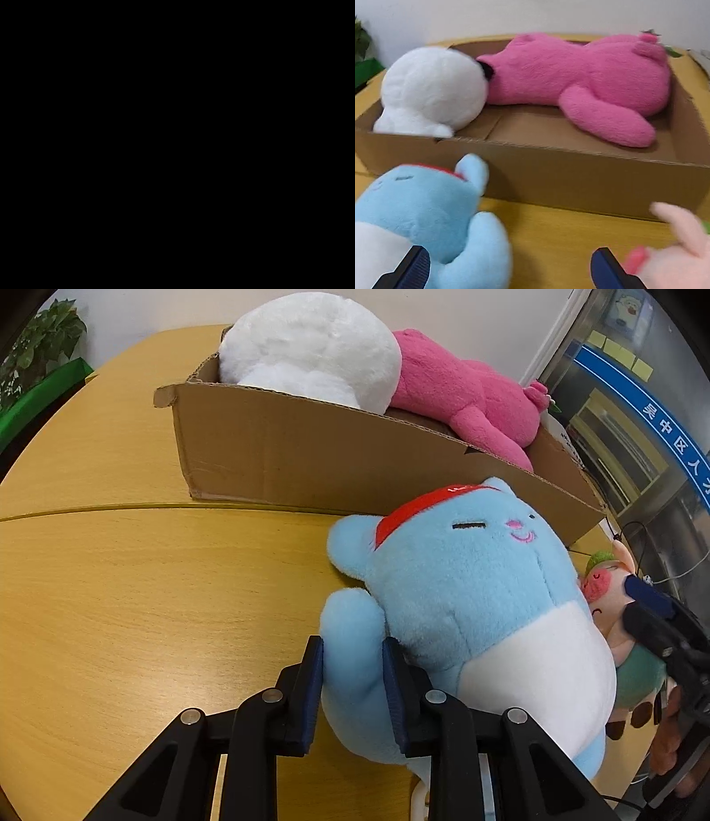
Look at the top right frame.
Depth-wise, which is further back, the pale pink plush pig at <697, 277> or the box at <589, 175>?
the box

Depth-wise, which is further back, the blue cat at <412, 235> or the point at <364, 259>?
the blue cat at <412, 235>

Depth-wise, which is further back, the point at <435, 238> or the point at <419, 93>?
the point at <419, 93>

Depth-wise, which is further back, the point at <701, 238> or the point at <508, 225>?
the point at <508, 225>

